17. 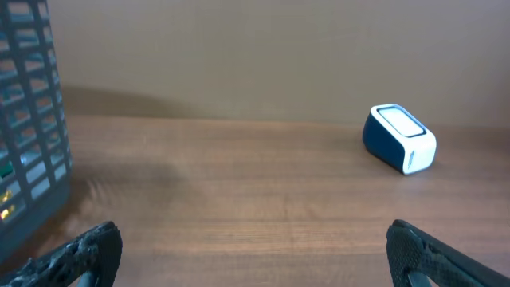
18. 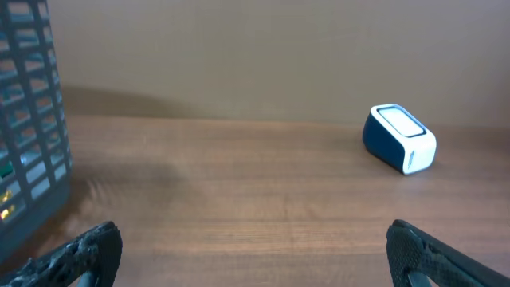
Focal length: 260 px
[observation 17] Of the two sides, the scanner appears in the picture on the right.
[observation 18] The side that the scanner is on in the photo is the right.
